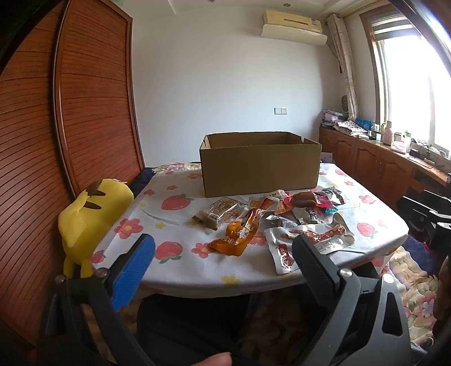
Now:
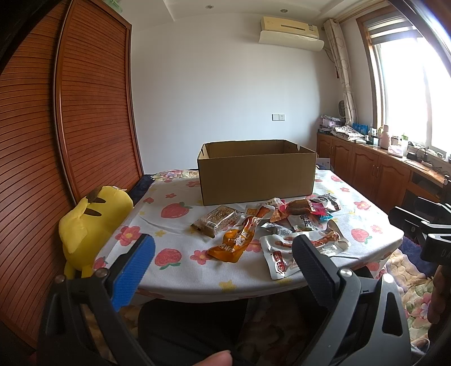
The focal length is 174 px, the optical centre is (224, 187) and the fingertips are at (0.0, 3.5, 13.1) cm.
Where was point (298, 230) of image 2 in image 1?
[303, 223]
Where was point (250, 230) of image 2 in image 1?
[254, 222]
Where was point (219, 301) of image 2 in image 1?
[221, 296]
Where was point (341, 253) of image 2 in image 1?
[347, 247]
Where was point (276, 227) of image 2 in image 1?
[281, 219]
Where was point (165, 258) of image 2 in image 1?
[165, 251]
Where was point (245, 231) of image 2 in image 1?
[249, 223]
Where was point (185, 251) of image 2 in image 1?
[186, 244]
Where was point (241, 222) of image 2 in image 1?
[245, 214]
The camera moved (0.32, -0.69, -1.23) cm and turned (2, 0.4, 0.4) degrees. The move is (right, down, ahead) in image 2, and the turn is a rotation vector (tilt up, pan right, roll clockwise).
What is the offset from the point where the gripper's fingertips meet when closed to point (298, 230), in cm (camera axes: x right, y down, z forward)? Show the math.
Same point in image 1: (303, 223)
Lens distortion: small
Corrected for the turn = (303, 223) rotated by (-2, -0.4, -0.4) degrees = (302, 229)
Parallax in x = 302 - 298 = 4 px, too small to triangulate
Estimated depth: about 30.1 cm
Right of the camera: about 14.0 cm
Down from the camera: about 8.3 cm
Offset = (right, down, depth) - fingertips = (14.0, 8.3, 30.1) - (0.0, 3.5, 13.1) = (14.0, 4.8, 17.0) cm
Would the fingertips close on that exact spot? no
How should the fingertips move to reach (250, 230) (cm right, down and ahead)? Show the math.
Same point in image 1: (254, 222)
Lens distortion: small
Corrected for the turn = (254, 222) rotated by (-2, -0.4, -0.4) degrees = (253, 228)
Parallax in x = 253 - 250 = 3 px, too small to triangulate
Estimated depth: about 31.7 cm
Right of the camera: about 4.9 cm
Down from the camera: about 8.1 cm
Offset = (right, down, depth) - fingertips = (4.9, 8.1, 31.7) - (0.0, 3.5, 13.1) = (4.9, 4.6, 18.6) cm
Would the fingertips close on that exact spot? no
